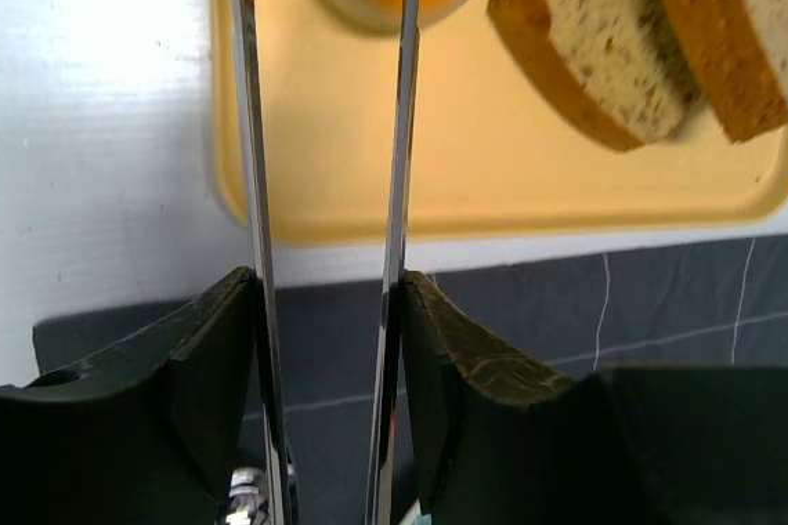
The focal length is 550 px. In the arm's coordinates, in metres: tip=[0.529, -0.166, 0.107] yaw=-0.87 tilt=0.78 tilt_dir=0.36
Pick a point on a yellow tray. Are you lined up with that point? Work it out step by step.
Yellow tray: pixel (501, 167)
Going straight down, the gripper lands at: (276, 232)
Gap right in the image ≈ 0.105 m
Gap up in the image ≈ 0.025 m
Image right, in the arm's axes = (cos(yaw), sin(yaw)) = (cos(-0.87), sin(-0.87)) = (0.645, -0.764)
Image up, in the arm's axes = (-sin(yaw), cos(yaw)) = (0.764, 0.645)
Move = gap right * image right + gap up * image up = 0.105 * (0.645, -0.764) + 0.025 * (0.764, 0.645) = (0.087, -0.064) m
Goal = tip + move = (0.529, -0.166) + (0.087, -0.064) = (0.616, -0.230) m
Distance to move = sqrt(0.087^2 + (-0.064)^2) = 0.108 m
Lined up (within 0.02 m)? 0.108 >= 0.02, so no
